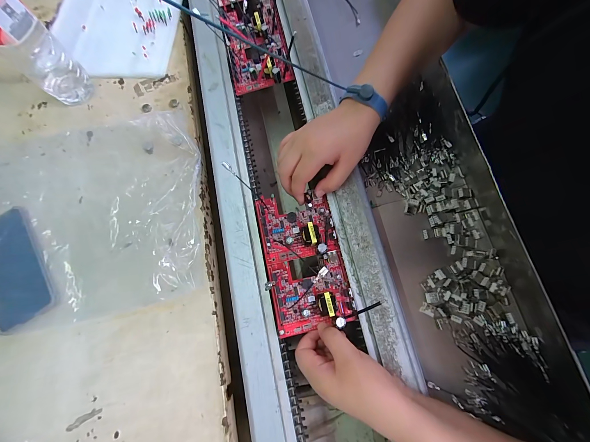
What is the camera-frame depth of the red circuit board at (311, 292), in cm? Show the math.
Edges: (272, 302), (348, 283)
Real size across the view ≈ 9.2 cm
Size in pixels = √((348 − 272)² + (302 − 283)²) = 78 px
Focal length ≈ 250 px
Distance = focal length × real size / size in pixels = 250 × 9.2 / 78 = 29.5 cm
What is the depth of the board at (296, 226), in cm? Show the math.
Edges: (260, 231), (331, 218)
Real size across the view ≈ 9.3 cm
Size in pixels = √((331 − 260)² + (231 − 218)²) = 72 px
Distance = focal length × real size / size in pixels = 250 × 9.3 / 72 = 32.3 cm
